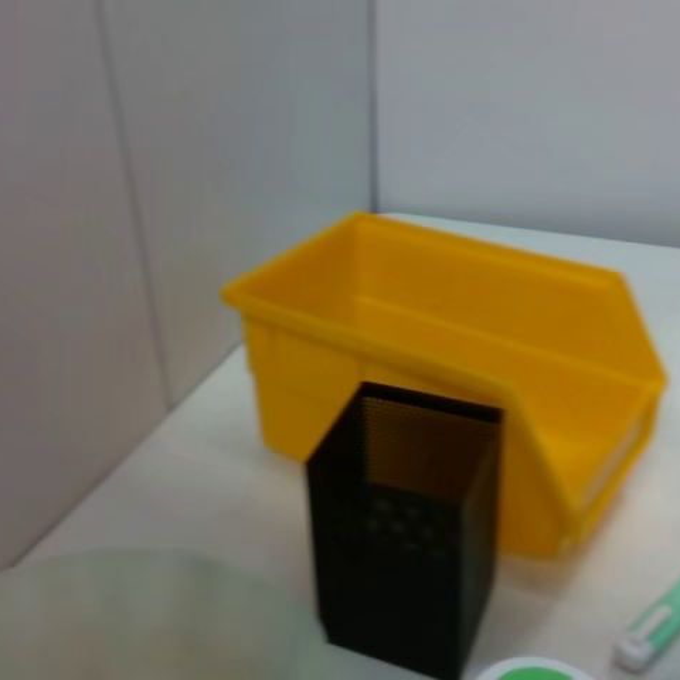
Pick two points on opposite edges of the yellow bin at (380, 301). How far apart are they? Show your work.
Physical size ≈ 23.9 cm
Opposite edges: (246, 337), (650, 433)
Apparent size = √((650 - 246)² + (433 - 337)²) = 415 px
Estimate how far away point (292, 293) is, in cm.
52.7
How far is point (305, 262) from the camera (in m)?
0.53
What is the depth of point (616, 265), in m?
0.76
